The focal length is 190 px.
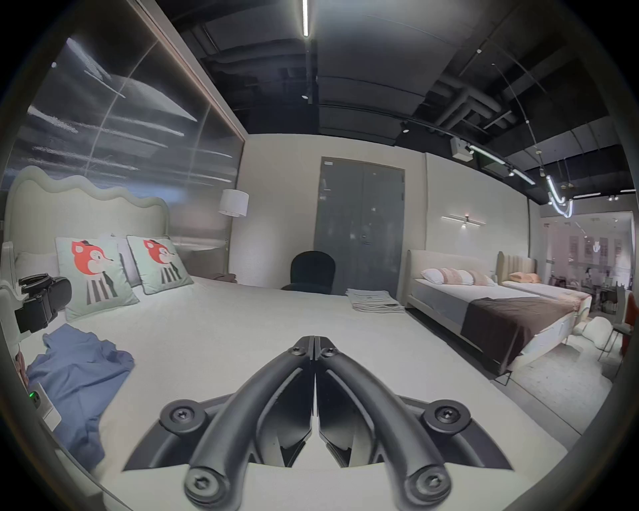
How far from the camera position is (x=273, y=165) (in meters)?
2.811

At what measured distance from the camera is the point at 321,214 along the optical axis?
2.862 meters

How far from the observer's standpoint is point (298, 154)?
9.210ft

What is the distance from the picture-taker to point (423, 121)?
6.464 ft

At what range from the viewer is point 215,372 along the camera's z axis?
1.235ft

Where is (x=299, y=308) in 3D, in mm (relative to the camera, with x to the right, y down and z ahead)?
(-109, 278, 975)

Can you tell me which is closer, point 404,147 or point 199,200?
point 199,200

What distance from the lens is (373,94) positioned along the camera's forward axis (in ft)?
5.558

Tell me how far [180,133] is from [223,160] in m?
1.005

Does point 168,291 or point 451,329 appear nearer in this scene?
point 168,291

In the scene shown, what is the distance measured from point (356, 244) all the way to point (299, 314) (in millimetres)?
2168

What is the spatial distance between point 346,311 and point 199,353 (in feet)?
2.435

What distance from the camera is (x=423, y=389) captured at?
36.4cm

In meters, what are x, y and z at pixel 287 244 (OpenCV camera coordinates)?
(-0.486, -0.186, 2.858)

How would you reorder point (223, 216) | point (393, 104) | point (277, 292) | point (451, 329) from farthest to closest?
1. point (223, 216)
2. point (393, 104)
3. point (451, 329)
4. point (277, 292)

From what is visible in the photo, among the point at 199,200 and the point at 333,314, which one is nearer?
the point at 333,314

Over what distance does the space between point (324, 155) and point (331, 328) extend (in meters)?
2.837

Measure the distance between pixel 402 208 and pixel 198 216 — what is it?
299.5 centimetres

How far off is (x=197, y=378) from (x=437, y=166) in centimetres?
401.0

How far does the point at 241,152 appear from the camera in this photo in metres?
2.771

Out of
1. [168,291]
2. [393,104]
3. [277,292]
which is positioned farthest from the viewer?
[393,104]

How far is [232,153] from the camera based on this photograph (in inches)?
98.93

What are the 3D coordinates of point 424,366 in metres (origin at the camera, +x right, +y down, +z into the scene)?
(0.331, 0.346, 0.472)
